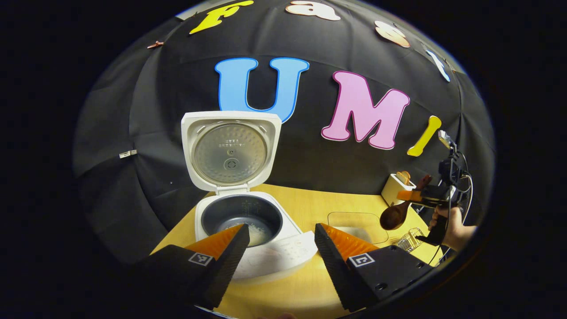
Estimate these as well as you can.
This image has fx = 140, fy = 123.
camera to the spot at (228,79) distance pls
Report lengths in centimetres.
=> Roughly 40.7 centimetres.
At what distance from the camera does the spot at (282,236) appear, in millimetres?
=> It's about 280 millimetres away.
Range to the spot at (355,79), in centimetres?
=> Estimated at 37.2 centimetres.
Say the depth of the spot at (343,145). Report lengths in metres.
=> The depth is 0.540 metres.
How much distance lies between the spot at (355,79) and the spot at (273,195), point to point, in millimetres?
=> Estimated: 670 millimetres.
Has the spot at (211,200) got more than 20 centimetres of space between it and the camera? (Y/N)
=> Y
